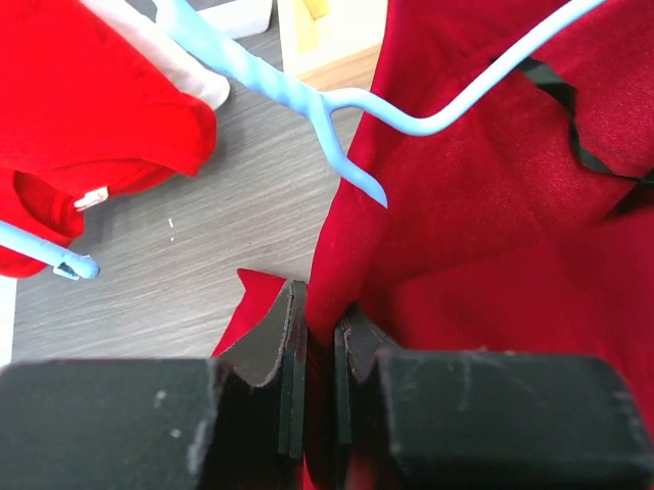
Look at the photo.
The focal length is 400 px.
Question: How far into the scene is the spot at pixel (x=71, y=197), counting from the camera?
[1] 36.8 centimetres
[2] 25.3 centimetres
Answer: 1

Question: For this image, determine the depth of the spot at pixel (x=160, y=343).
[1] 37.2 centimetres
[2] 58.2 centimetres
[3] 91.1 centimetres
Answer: 1

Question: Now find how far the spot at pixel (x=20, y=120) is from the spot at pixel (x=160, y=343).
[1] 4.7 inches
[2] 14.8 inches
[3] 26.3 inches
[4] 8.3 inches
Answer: 4

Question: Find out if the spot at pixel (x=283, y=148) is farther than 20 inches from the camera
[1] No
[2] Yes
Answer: 1

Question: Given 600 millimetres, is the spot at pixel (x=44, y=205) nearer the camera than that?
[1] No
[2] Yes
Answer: 2

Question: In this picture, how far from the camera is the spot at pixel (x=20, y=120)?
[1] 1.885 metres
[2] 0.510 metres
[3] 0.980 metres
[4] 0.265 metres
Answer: 4

